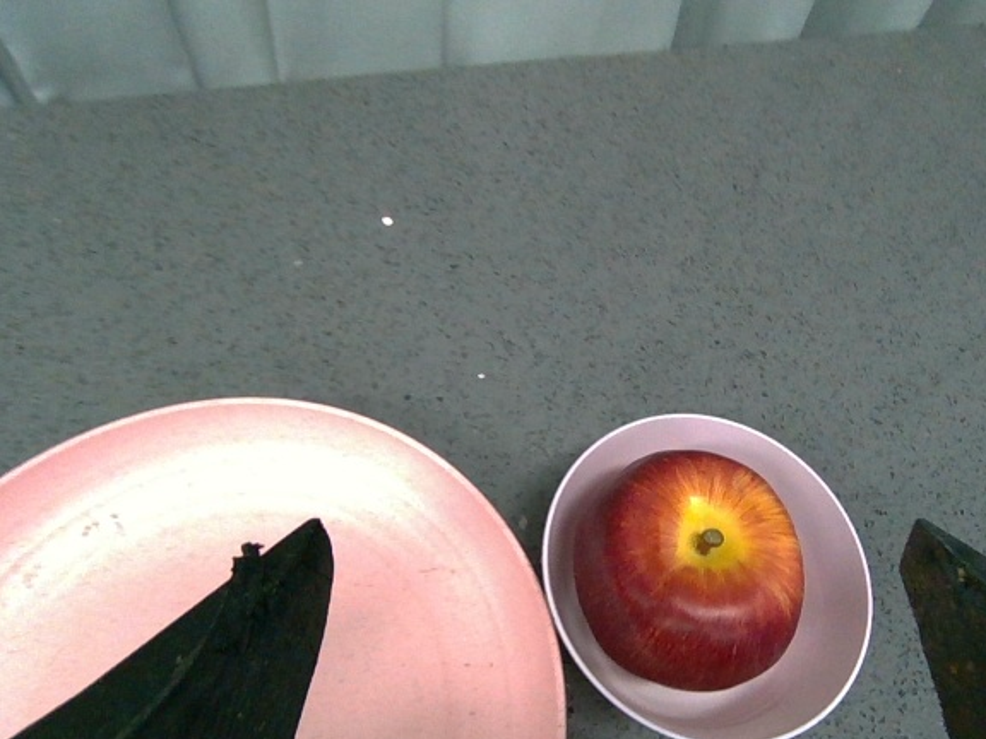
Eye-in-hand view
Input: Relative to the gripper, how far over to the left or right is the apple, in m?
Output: right by 0.034
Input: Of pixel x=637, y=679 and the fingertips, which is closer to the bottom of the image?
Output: pixel x=637, y=679
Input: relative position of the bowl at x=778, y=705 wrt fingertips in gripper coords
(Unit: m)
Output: right by 0.070, then down by 0.136, then forward by 0.075
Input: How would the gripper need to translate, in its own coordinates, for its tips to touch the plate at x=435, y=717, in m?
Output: left by 0.049, then down by 0.142, then forward by 0.075
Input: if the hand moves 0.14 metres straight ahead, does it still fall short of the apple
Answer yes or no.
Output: no
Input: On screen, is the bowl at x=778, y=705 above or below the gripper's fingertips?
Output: below
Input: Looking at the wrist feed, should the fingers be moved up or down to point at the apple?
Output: down
